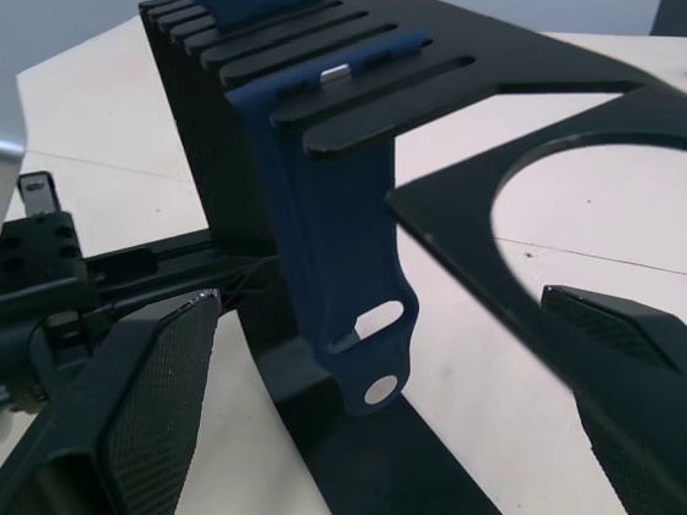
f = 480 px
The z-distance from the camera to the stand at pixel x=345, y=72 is 8.0 centimetres.
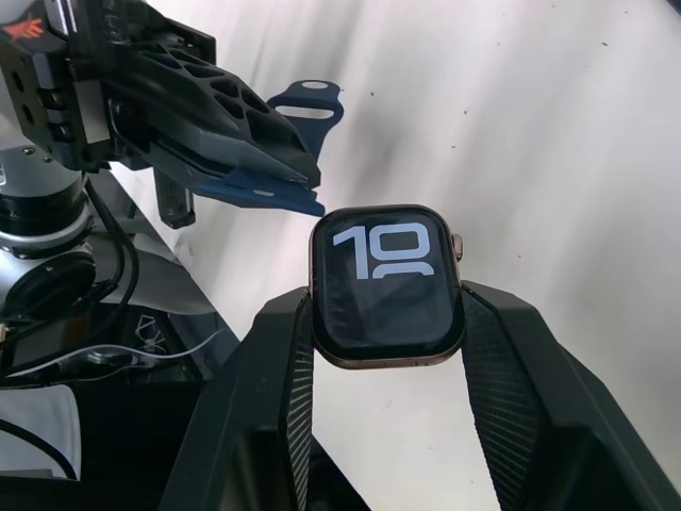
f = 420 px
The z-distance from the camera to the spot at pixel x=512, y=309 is 7.7 centimetres.
